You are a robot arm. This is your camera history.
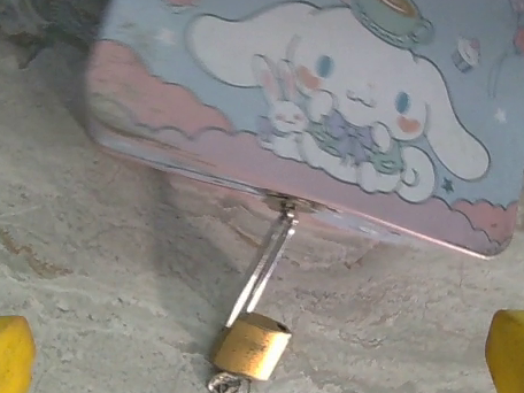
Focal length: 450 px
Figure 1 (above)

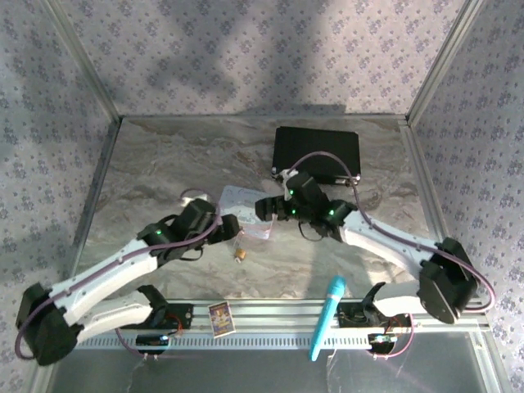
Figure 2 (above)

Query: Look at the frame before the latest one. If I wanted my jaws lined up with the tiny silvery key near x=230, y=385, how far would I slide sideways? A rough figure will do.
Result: Left by 1 cm
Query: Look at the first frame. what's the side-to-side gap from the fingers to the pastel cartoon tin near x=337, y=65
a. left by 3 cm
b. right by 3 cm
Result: b. right by 3 cm
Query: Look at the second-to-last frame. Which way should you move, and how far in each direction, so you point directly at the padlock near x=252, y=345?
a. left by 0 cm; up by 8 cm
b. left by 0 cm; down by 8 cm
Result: b. left by 0 cm; down by 8 cm
